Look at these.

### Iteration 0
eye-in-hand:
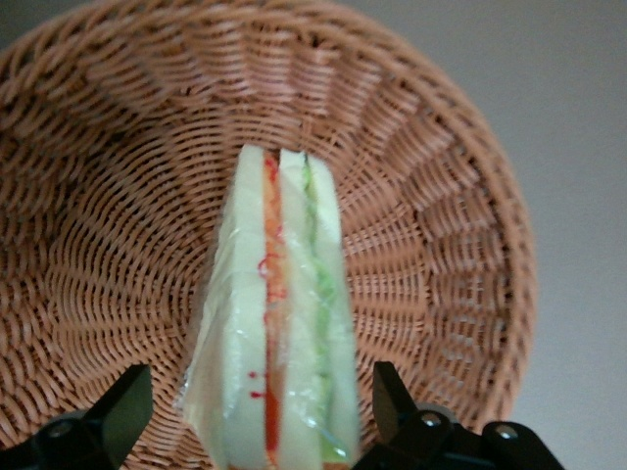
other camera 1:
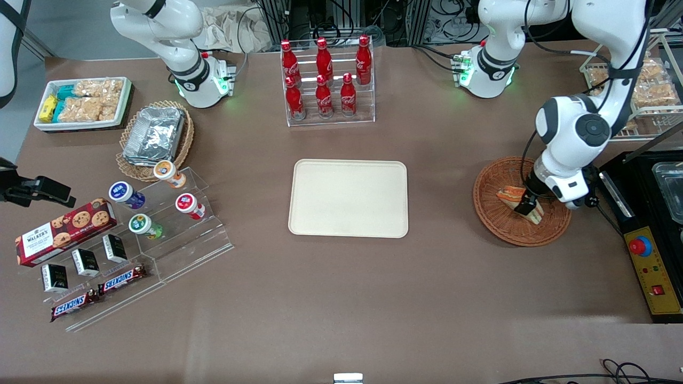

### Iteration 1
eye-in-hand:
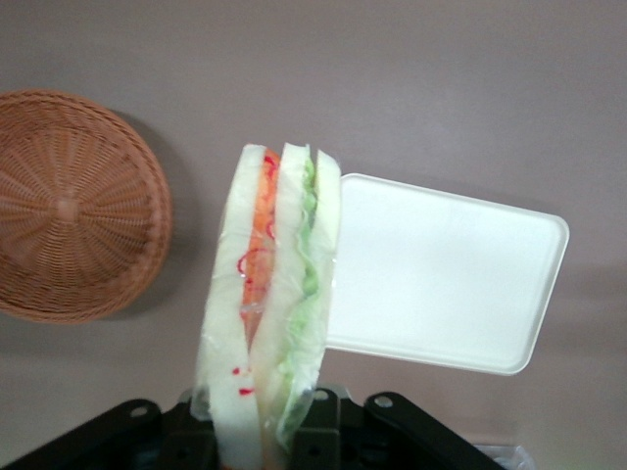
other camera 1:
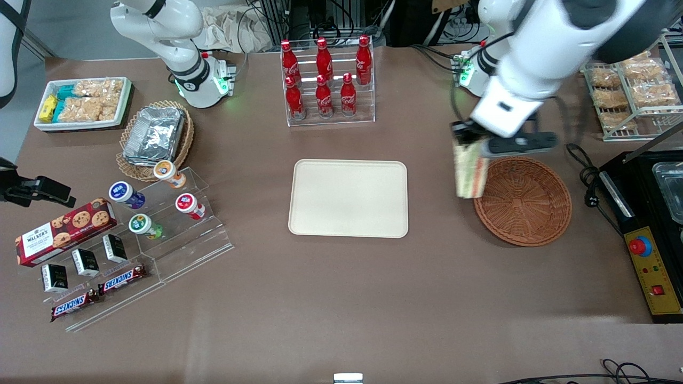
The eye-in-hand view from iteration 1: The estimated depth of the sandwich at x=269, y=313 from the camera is 4 in.
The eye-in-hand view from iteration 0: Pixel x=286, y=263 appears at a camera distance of 6 in.
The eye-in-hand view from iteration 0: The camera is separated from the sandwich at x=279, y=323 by 5 in.
